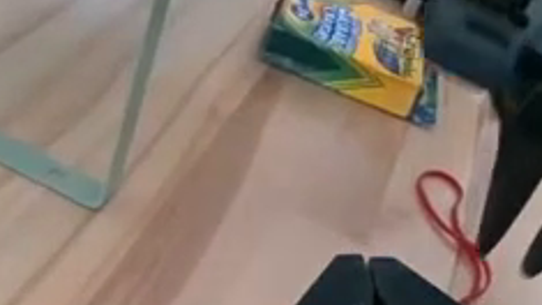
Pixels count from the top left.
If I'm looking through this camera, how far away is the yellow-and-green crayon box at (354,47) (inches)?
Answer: 18.2 inches
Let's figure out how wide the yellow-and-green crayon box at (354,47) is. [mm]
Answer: 100 millimetres
